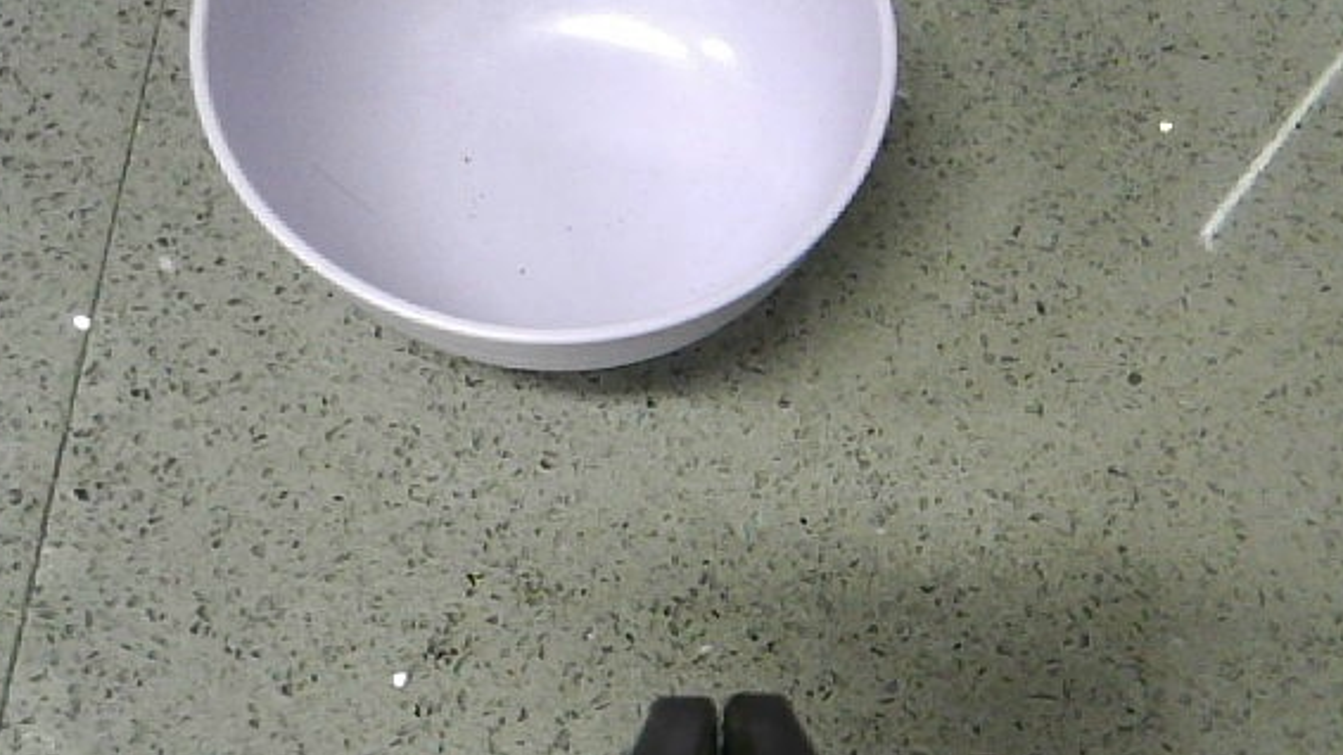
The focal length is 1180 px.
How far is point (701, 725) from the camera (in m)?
0.108
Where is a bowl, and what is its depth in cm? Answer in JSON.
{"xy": [563, 160], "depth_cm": 27.3}
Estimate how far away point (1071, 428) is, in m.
0.272
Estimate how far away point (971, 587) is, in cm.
25.8
